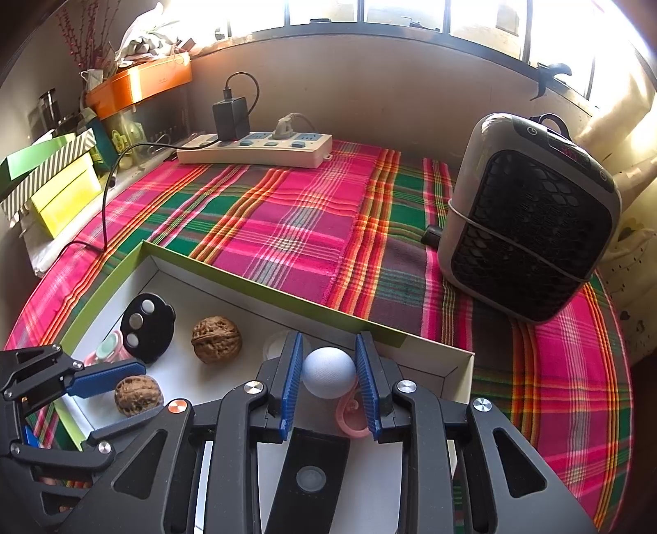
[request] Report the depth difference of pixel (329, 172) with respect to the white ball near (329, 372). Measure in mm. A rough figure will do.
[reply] Depth difference is 199 millimeters.
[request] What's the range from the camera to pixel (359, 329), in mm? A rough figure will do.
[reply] I'd say 124 millimeters.
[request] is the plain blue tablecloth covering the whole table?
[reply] the tablecloth isn't plain blue, it's a multicoloured plaid with lots of pink, green and yellow.
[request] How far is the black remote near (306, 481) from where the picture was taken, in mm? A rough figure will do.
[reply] 81 millimeters.
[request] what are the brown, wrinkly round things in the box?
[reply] walnuts
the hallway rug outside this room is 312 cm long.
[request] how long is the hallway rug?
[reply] 312 cm
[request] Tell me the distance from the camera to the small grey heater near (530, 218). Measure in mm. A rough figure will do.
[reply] Approximately 106 millimeters.
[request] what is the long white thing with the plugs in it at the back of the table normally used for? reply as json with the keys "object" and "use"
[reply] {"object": "power strip", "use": "plugging several electrical devices into one outlet"}
